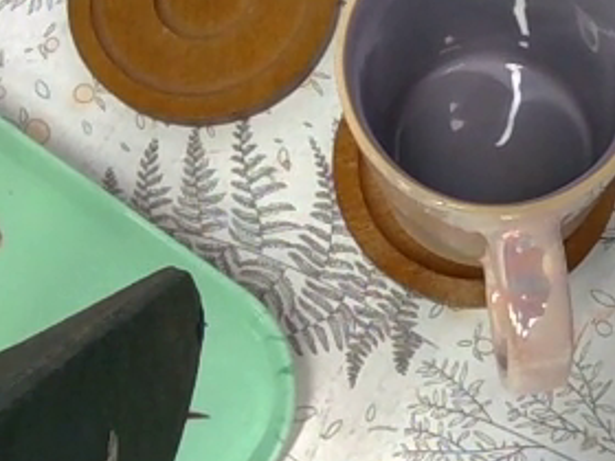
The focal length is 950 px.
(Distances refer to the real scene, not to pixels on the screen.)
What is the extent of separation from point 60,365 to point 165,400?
34mm

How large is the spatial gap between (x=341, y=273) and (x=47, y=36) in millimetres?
159

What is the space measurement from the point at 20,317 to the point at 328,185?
0.126 m

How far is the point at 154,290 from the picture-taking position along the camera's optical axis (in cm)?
13.8

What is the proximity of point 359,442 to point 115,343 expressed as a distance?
0.249 m

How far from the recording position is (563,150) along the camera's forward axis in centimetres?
34.9

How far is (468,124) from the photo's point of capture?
35.8 cm

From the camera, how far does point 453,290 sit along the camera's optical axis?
0.350m

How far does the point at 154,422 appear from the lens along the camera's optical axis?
13.6 centimetres

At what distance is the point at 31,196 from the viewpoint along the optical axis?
1.296 ft

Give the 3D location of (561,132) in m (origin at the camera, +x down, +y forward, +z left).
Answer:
(-0.037, 0.349, -0.096)

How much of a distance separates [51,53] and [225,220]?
0.103 meters

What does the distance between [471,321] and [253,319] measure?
80mm

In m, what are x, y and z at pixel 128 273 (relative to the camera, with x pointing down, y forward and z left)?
(0.016, 0.381, 0.066)

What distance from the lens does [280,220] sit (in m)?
0.379

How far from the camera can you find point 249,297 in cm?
35.5

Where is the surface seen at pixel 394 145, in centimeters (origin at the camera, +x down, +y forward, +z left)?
(-3.2, 35.3, -3.3)

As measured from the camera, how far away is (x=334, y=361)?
36.5 centimetres
